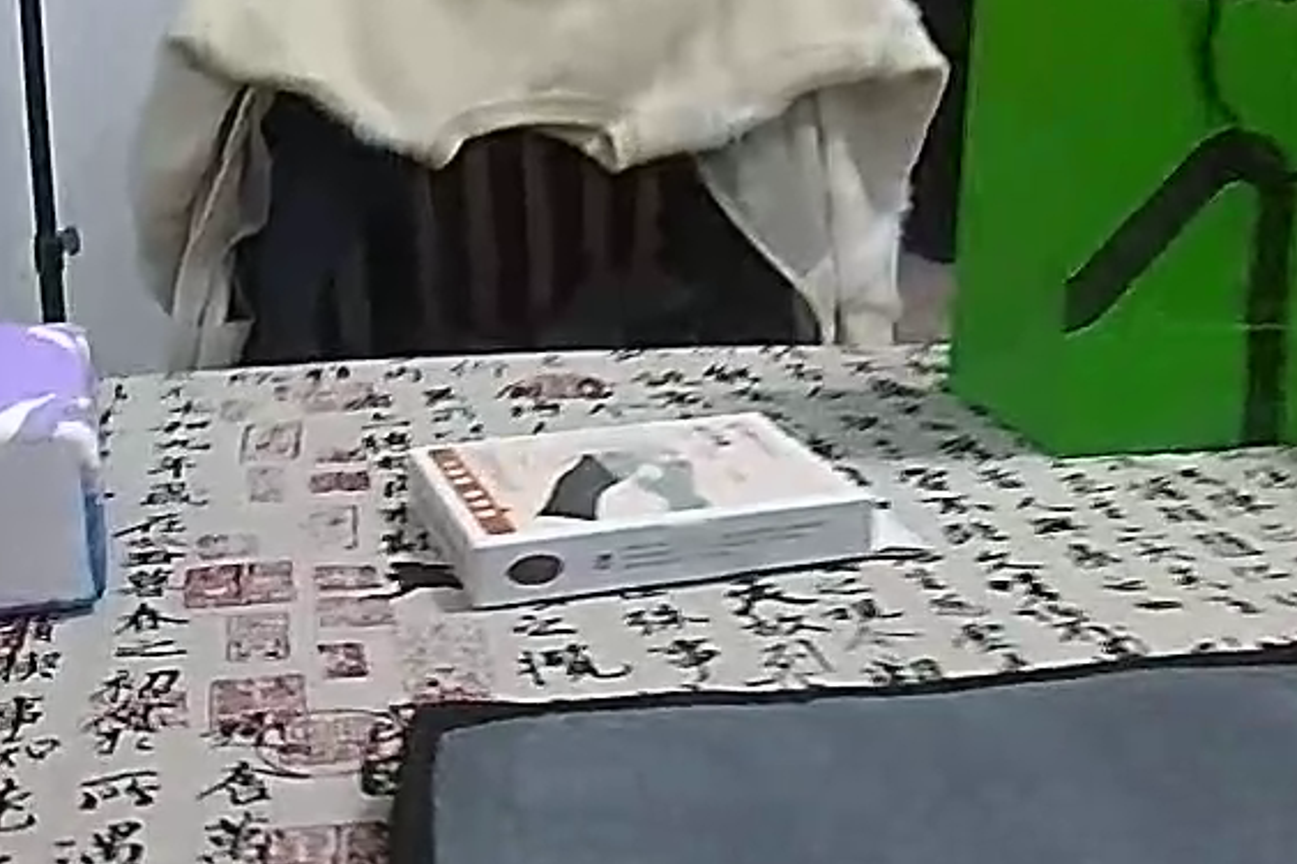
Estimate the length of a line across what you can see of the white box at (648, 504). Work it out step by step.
True size ≈ 13.9 cm
Opposite edges: (429, 529), (852, 481)
Size in pixels = sqrt((852 - 429)^2 + (529 - 481)^2) = 426 px
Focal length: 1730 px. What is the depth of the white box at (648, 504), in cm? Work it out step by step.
Distance from the camera = focal length * true size / size in pixels = 1730 * 13.9 / 426 = 56.4 cm
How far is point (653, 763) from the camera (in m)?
0.404
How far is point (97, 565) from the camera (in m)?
0.525
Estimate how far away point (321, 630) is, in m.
0.513
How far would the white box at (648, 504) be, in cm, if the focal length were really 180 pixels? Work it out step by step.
Distance from the camera = focal length * true size / size in pixels = 180 * 13.9 / 426 = 5.9 cm
